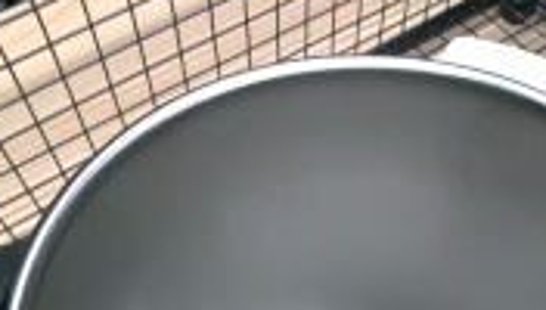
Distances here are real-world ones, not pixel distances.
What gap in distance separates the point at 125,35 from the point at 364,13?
0.349ft

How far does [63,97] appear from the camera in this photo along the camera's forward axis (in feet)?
0.94

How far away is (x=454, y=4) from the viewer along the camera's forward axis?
309mm

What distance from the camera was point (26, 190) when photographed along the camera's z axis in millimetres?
234

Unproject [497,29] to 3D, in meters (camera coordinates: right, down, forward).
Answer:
(0.099, -0.055, 0.298)

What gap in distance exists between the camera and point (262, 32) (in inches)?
12.00

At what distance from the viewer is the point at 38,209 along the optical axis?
0.24 meters

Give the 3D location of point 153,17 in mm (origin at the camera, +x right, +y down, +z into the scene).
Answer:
(-53, -61, 312)

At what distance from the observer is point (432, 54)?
28.9 centimetres

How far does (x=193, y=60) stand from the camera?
0.29 metres

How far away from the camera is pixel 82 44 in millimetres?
303

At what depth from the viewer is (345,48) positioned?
0.975 ft

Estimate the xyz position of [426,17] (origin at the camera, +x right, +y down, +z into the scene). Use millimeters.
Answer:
(69, -61, 304)
